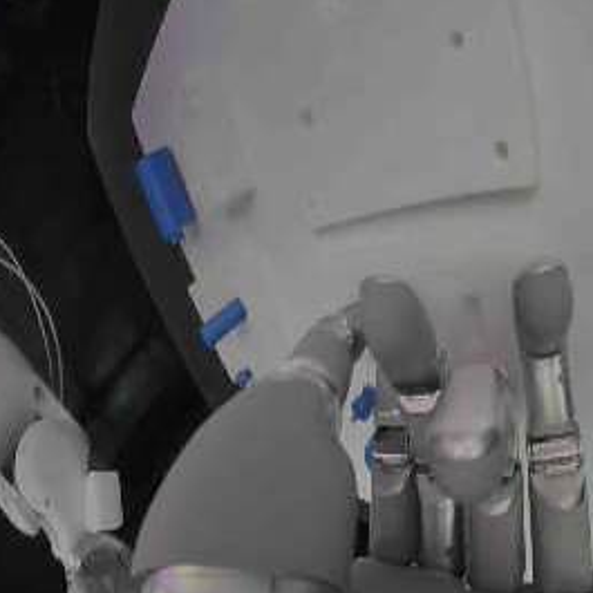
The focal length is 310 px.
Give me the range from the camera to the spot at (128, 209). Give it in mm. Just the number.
462
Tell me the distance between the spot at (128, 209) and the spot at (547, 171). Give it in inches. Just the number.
20.7
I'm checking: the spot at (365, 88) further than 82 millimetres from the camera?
Yes
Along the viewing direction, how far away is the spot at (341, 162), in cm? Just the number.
12.5
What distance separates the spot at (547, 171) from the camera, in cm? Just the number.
7.2
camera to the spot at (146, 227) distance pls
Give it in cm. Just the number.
42.3
